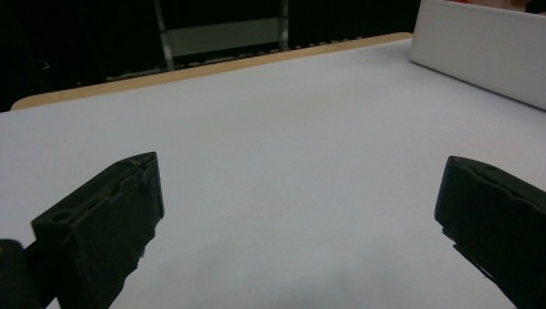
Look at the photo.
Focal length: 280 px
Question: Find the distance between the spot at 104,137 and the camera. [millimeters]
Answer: 283 millimeters

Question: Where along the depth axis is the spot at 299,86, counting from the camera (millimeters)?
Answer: 382 millimeters

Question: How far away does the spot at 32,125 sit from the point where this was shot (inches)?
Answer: 11.8 inches

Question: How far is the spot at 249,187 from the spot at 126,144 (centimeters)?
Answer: 13.7 centimeters

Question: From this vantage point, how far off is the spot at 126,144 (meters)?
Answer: 0.272 meters

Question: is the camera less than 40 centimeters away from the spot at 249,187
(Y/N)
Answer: Y

